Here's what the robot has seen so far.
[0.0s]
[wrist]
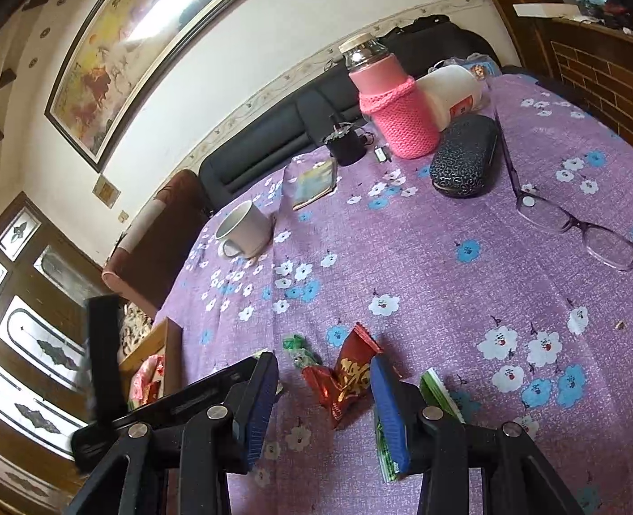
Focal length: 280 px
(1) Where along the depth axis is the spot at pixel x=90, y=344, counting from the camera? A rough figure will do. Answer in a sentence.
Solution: The camera sees the spot at pixel x=90, y=344 at a depth of 5 inches.
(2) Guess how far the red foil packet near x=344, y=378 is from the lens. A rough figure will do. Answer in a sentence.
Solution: The camera is separated from the red foil packet near x=344, y=378 by 7 inches.
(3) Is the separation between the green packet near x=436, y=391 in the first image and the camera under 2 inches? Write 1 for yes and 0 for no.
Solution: 0
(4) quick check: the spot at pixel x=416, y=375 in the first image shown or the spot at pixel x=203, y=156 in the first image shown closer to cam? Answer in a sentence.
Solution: In the depth comparison of the spot at pixel x=416, y=375 in the first image shown and the spot at pixel x=203, y=156 in the first image shown, the closer one is the spot at pixel x=416, y=375 in the first image shown.
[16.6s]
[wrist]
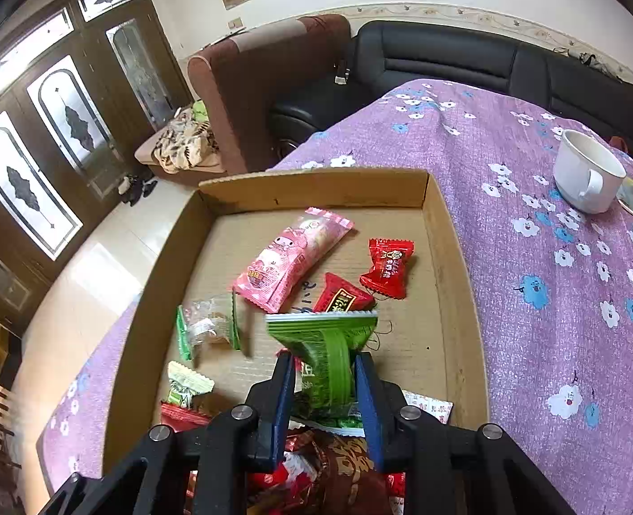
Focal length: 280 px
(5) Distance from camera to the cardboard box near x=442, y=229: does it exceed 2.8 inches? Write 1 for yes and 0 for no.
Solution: 1
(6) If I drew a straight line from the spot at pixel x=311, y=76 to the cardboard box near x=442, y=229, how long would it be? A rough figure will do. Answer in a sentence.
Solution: Going straight from the spot at pixel x=311, y=76 to the cardboard box near x=442, y=229 covers 56 inches.
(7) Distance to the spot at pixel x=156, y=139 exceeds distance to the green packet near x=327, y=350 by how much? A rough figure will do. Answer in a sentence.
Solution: In this image, the spot at pixel x=156, y=139 is behind the green packet near x=327, y=350 by roughly 71 inches.
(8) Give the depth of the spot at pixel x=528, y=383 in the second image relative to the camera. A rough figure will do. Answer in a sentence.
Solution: The distance from the camera to the spot at pixel x=528, y=383 in the second image is 5 inches.
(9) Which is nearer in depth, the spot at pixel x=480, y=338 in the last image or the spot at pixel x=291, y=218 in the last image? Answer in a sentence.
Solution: When the spot at pixel x=480, y=338 in the last image and the spot at pixel x=291, y=218 in the last image are compared by distance to the camera, the closer is the spot at pixel x=480, y=338 in the last image.
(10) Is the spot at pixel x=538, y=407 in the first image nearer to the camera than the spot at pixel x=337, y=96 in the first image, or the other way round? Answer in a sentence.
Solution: Between the spot at pixel x=538, y=407 in the first image and the spot at pixel x=337, y=96 in the first image, the nearer to the camera turns out to be the spot at pixel x=538, y=407 in the first image.
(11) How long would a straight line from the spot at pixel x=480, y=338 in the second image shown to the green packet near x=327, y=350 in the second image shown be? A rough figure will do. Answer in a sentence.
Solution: The spot at pixel x=480, y=338 in the second image shown and the green packet near x=327, y=350 in the second image shown are 3 inches apart.
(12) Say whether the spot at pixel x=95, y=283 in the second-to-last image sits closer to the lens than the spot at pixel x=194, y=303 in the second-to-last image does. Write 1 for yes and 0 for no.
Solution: 0
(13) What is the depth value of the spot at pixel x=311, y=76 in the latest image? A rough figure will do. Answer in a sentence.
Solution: The camera is separated from the spot at pixel x=311, y=76 in the latest image by 48 inches.
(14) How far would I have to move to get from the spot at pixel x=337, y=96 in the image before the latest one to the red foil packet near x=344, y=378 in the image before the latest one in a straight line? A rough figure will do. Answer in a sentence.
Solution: The distance from the spot at pixel x=337, y=96 in the image before the latest one to the red foil packet near x=344, y=378 in the image before the latest one is 54 inches.
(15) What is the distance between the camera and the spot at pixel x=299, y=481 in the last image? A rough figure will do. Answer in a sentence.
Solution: Relative to the camera, the spot at pixel x=299, y=481 in the last image sits at a depth of 3 inches.
